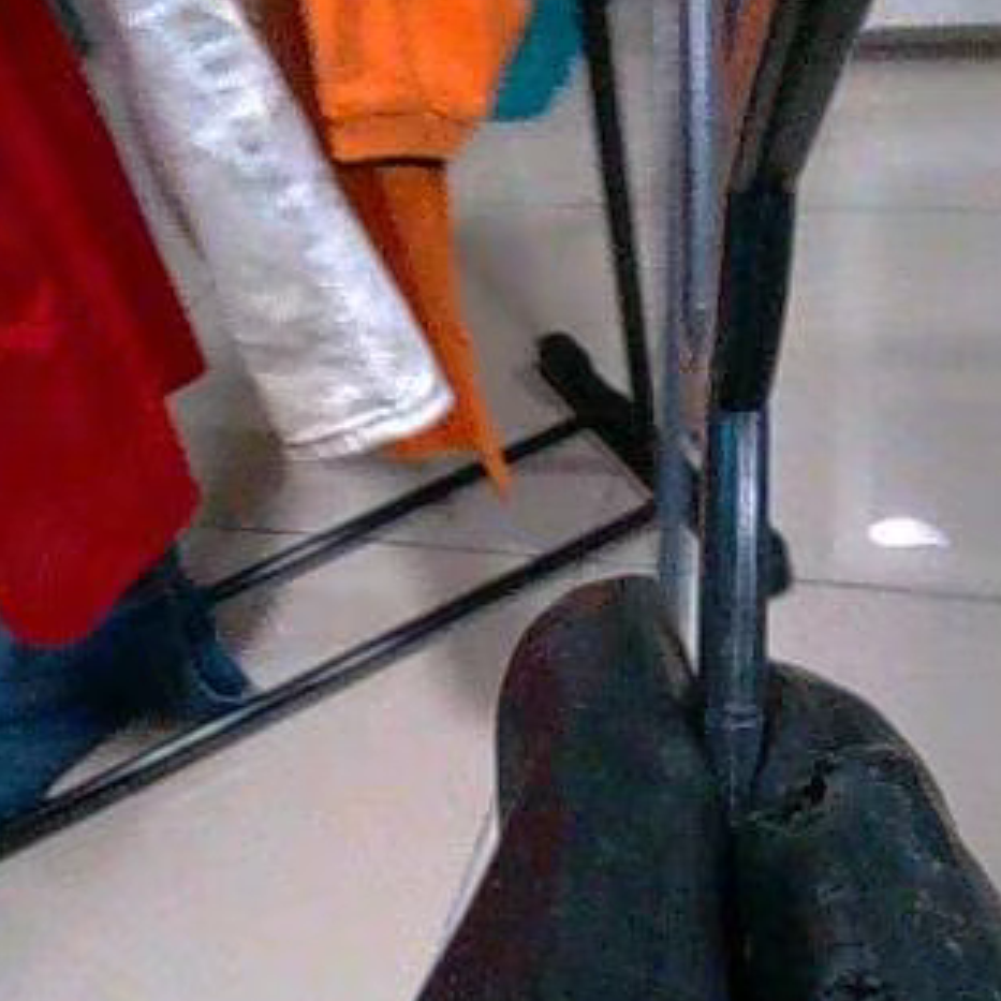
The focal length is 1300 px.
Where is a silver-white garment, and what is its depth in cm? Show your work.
Location: (333, 349)
Endpoints: (167, 182), (300, 116)
Size in pixels = sqrt((300 - 167)^2 + (182 - 116)^2) = 148 px
Real size ≈ 6.6 cm
Depth = focal length * real size / size in pixels = 1300 * 6.6 / 148 = 58.0 cm
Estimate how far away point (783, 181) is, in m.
0.070
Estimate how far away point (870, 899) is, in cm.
6.4
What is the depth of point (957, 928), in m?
0.063
